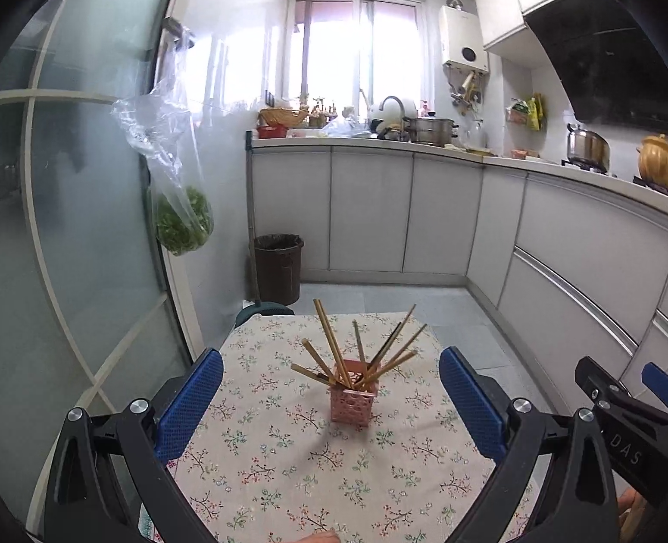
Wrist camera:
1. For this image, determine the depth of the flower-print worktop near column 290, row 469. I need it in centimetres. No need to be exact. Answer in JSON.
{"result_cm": 33}
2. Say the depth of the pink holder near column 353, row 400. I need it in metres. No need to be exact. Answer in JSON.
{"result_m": 0.39}
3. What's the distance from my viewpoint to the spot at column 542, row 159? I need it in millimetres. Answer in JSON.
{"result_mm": 1165}
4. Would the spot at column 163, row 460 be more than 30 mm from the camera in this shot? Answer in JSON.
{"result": true}
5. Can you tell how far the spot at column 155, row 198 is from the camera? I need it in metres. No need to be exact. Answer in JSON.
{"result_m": 0.34}
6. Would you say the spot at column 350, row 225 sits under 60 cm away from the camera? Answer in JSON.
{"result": false}
